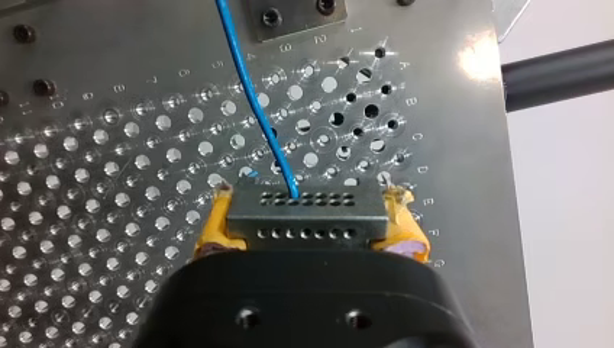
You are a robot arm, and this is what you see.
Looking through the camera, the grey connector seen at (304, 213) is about 11.6cm away.
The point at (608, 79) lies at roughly 26.1cm from the camera.
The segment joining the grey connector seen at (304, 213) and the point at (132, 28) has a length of 18.7cm.
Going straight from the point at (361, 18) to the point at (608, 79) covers 15.6cm.
